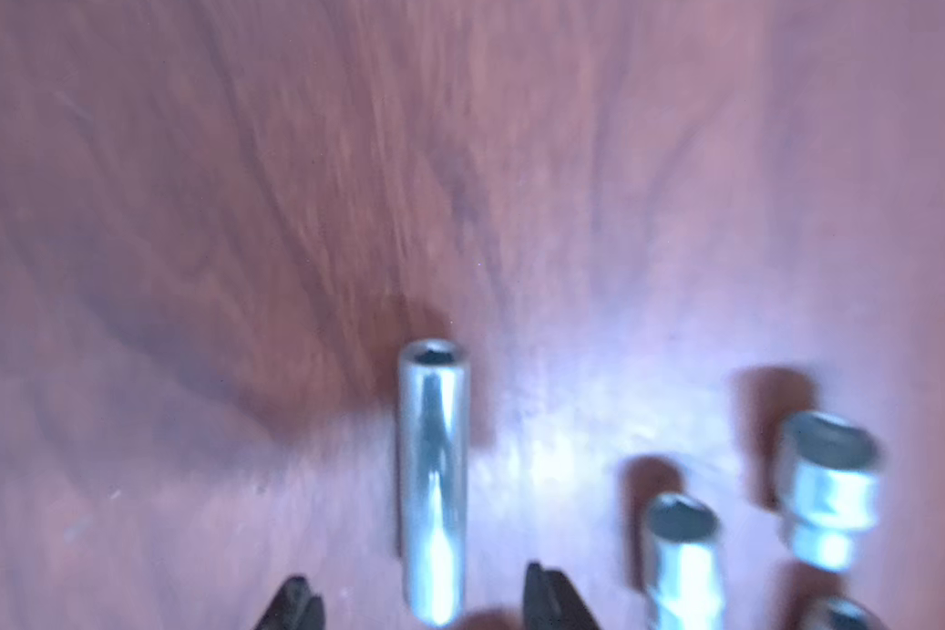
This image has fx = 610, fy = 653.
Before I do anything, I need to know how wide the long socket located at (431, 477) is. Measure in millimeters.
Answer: 12 mm
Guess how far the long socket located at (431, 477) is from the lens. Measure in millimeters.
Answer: 106 mm
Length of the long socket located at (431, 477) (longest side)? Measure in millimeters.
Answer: 51 mm
